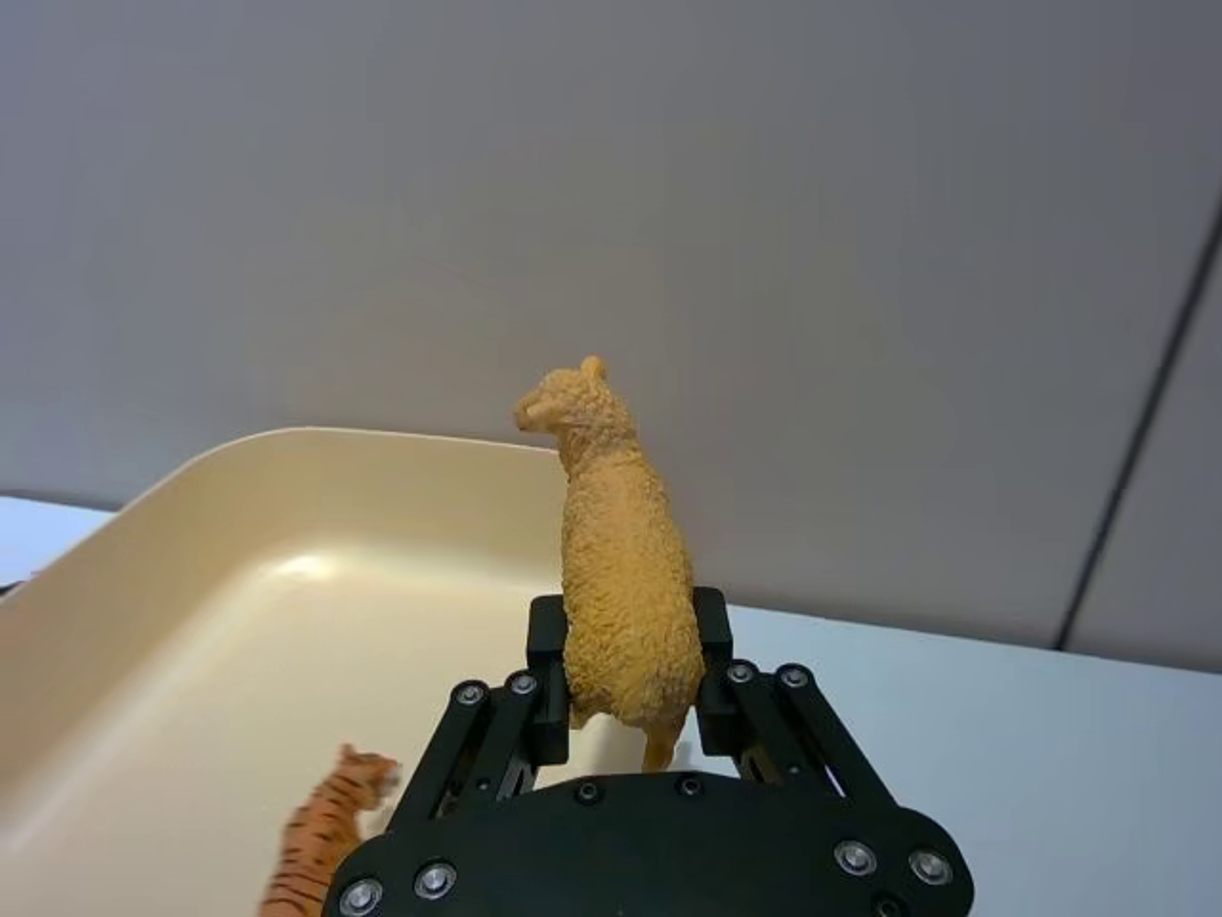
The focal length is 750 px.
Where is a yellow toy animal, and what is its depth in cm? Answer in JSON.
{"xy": [634, 667], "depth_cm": 15.1}
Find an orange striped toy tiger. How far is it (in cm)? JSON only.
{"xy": [319, 835], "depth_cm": 24.2}
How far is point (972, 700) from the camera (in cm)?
32.8
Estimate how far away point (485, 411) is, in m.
0.362
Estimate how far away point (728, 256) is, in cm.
28.3
